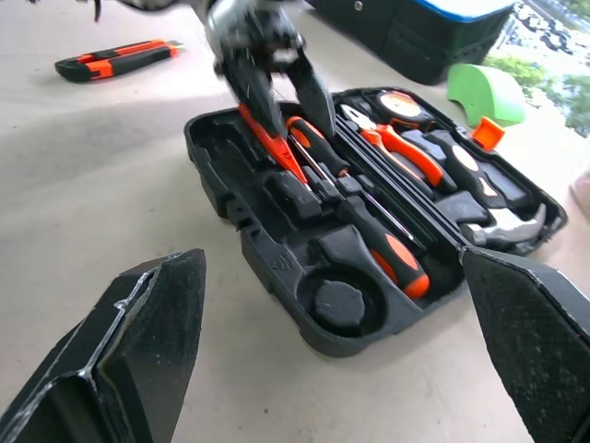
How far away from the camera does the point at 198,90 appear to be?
396 mm

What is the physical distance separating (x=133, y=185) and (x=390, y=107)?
0.879 ft

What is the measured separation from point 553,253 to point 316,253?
0.213 meters

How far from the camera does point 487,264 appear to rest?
0.088 metres

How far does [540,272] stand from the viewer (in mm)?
73

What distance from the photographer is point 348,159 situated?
332 mm

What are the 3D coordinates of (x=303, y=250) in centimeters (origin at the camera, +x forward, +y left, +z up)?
(26.0, -1.0, -1.9)

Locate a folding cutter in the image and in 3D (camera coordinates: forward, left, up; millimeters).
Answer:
[113,60], at (381, 186, 173)

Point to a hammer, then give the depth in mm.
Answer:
[502,226], 308 mm

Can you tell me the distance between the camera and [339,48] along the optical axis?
53.5cm

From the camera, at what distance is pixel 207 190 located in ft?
0.931

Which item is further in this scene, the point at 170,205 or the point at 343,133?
the point at 343,133

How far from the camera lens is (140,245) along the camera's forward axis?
254mm

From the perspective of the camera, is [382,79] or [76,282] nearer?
[76,282]

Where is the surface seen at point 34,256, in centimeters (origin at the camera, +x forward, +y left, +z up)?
(23.5, 16.6, -2.1)

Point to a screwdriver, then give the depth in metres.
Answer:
(373, 235), 0.267 metres

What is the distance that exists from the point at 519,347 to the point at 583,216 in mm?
358

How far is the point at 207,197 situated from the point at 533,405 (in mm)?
256

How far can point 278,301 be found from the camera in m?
0.241

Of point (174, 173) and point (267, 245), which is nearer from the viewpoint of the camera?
point (267, 245)
